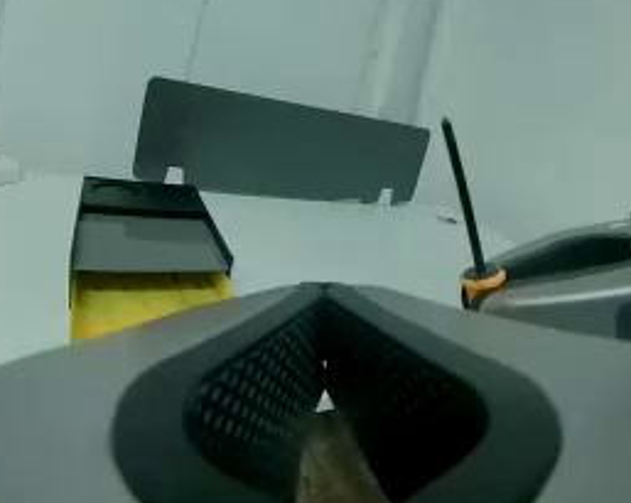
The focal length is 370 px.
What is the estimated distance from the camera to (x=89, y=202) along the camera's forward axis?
0.517m

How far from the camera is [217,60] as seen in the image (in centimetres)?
81.2

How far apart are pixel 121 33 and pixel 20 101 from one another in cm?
29.0

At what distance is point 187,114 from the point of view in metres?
0.747

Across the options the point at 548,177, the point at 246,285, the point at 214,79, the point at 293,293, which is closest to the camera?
the point at 293,293

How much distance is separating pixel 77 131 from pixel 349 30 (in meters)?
0.780

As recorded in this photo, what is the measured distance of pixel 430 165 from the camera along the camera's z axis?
1.149 metres

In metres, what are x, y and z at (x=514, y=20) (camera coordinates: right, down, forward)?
(0.614, -0.642, 0.870)

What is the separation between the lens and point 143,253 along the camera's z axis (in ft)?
1.579

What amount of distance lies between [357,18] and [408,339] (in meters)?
1.062

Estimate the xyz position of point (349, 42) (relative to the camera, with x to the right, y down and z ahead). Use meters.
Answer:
(0.101, -0.584, 0.932)

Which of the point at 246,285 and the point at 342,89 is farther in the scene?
the point at 342,89

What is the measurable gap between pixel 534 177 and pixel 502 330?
1.060m

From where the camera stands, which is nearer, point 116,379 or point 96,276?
point 116,379

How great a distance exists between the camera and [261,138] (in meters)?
0.846

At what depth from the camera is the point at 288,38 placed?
855 mm

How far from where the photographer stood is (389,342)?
0.299ft

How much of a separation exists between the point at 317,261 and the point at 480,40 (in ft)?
2.847

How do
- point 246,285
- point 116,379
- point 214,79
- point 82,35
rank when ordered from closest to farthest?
point 116,379 → point 246,285 → point 82,35 → point 214,79

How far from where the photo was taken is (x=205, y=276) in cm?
57.4

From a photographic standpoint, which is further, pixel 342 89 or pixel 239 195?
pixel 342 89

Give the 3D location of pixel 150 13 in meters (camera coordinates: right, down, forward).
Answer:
(-0.397, -0.522, 0.690)

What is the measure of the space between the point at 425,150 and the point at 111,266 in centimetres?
92.1
